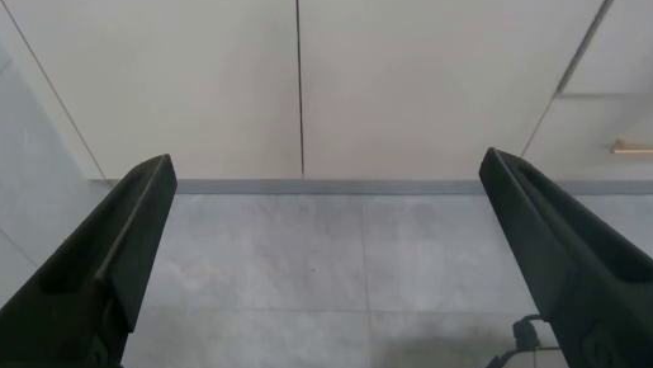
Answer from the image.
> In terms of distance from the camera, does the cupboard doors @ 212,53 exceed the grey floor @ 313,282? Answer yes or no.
No.
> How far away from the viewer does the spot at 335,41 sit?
About 62.6 cm.
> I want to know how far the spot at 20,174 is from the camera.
About 65.2 cm.
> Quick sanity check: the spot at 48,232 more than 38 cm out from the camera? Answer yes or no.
Yes.
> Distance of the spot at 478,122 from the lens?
About 76.3 cm.
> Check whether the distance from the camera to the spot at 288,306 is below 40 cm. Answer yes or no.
No.
